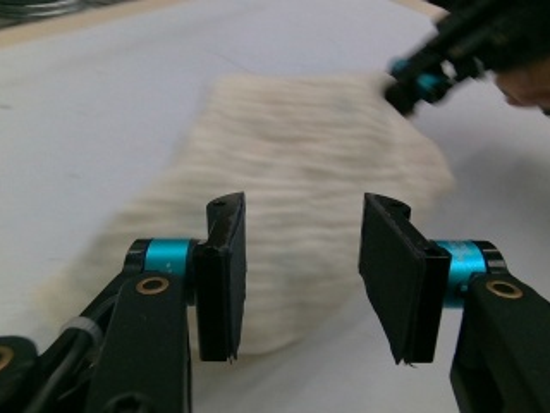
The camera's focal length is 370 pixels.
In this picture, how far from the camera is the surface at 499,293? 6.7 centimetres
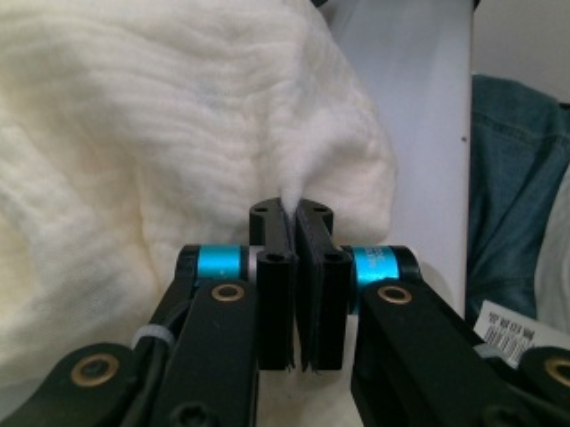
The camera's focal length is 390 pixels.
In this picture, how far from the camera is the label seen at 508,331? 25.7 centimetres
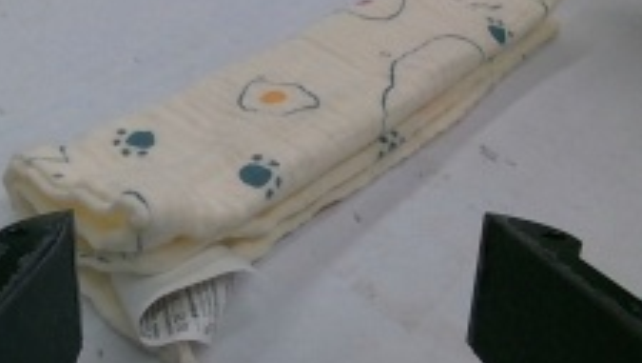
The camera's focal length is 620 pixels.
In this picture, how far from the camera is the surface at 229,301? 19.5 centimetres
